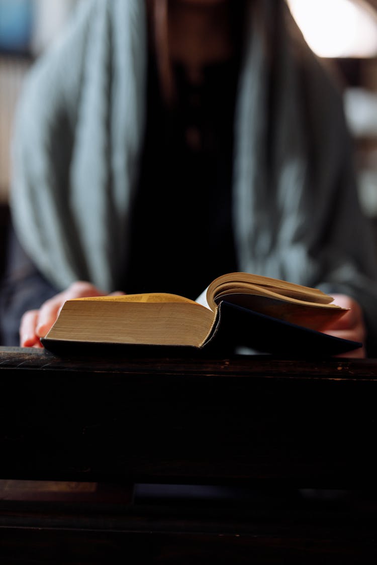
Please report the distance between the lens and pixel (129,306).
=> approx. 63.5 cm
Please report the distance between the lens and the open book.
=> approx. 63.7 cm
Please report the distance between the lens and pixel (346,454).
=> approx. 62.0 cm
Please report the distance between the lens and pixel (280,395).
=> approx. 61.4 cm
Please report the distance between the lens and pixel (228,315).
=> approx. 60.4 cm
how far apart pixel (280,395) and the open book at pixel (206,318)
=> approx. 8.9 cm
